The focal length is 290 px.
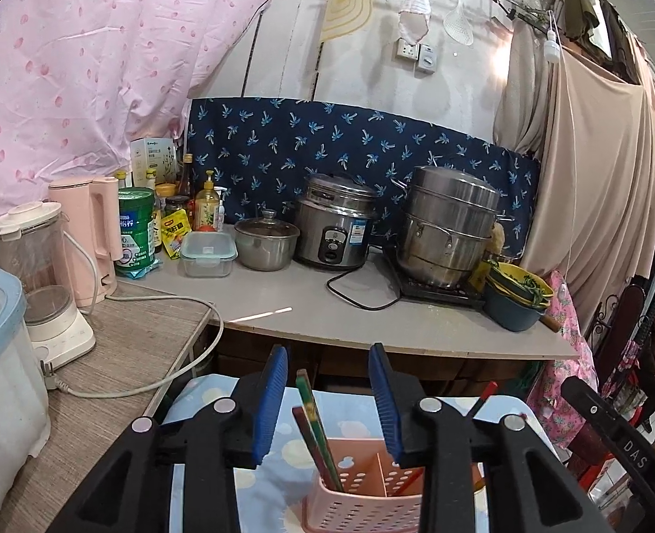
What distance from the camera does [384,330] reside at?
612 millimetres

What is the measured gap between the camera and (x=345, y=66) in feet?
3.097

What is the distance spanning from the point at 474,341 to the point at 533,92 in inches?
42.31

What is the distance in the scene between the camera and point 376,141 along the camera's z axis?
0.955 metres

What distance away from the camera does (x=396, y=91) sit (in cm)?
98.4

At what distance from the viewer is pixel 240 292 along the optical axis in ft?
2.134

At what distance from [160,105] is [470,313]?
118.6 centimetres

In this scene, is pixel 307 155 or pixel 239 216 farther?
pixel 239 216

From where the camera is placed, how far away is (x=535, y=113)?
2.750 feet

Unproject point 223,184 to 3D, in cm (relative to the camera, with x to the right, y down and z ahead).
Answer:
(-41.9, -33.1, 106.5)

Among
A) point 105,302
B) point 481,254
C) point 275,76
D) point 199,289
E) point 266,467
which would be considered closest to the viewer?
point 266,467

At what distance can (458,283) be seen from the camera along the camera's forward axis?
789mm

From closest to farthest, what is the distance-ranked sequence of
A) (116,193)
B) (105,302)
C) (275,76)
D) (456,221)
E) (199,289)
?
1. (116,193)
2. (105,302)
3. (199,289)
4. (456,221)
5. (275,76)

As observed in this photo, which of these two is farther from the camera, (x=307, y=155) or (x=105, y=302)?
(x=307, y=155)

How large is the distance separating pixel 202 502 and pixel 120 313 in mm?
535

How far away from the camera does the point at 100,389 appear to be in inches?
10.68

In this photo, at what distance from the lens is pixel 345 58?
3.050 ft

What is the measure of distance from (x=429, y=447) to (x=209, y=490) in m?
0.055

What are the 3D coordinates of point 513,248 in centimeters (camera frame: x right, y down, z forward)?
(74.7, -8.0, 97.6)

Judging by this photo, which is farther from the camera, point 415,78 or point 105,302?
point 415,78

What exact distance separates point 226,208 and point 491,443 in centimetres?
116.9

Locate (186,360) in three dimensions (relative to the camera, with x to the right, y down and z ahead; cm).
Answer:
(-22.5, 14.8, 39.8)

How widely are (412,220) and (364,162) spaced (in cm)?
34.9
